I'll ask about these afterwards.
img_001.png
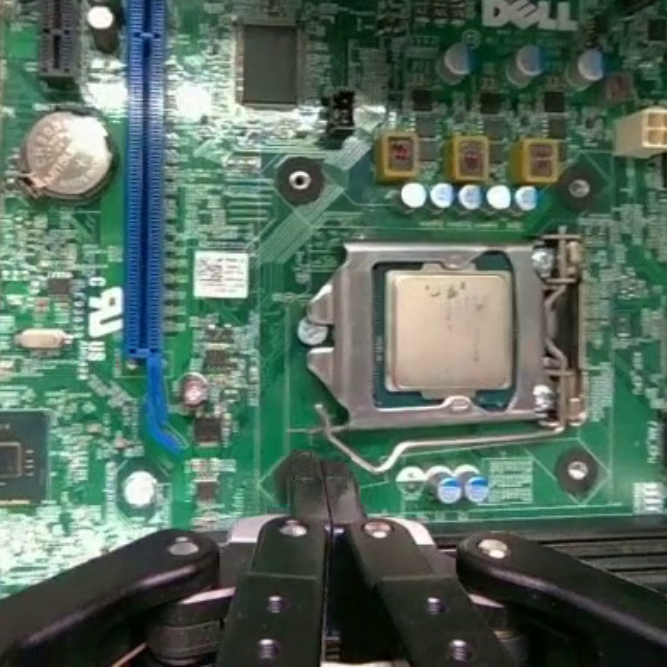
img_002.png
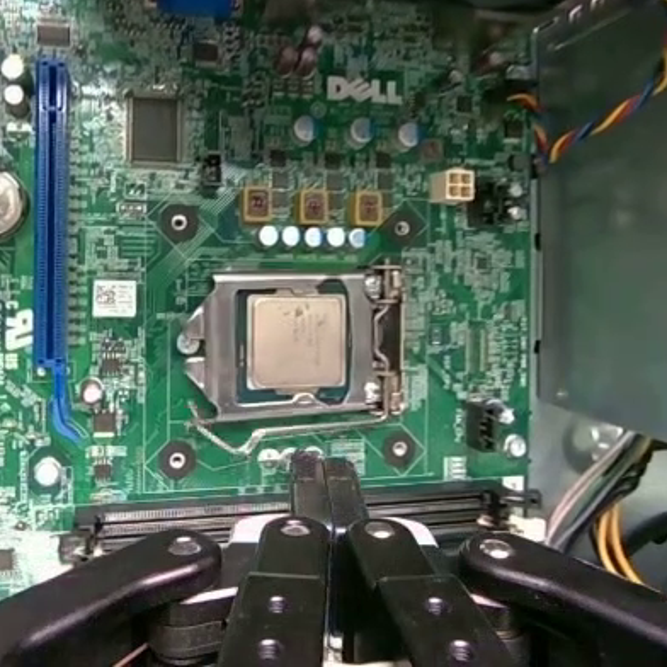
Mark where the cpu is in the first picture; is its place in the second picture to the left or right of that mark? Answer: left
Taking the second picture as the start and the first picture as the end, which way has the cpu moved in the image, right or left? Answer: right
